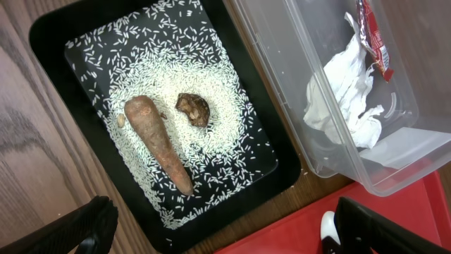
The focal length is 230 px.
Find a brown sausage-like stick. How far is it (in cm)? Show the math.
Pixel: (141, 111)
Opposite edges: (133, 97), (186, 195)
Size in pixels = sqrt((186 - 133)^2 + (195 - 97)^2) = 111 px
True size ≈ 12.3 cm
Depth = focal length * true size / size in pixels = 230 * 12.3 / 111 = 25.5 cm
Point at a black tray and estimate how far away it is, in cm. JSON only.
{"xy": [66, 23], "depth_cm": 22.8}
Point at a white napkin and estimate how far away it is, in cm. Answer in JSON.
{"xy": [348, 77], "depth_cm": 29.4}
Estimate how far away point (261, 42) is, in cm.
27.3
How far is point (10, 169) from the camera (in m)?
0.243
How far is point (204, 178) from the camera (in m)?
0.282
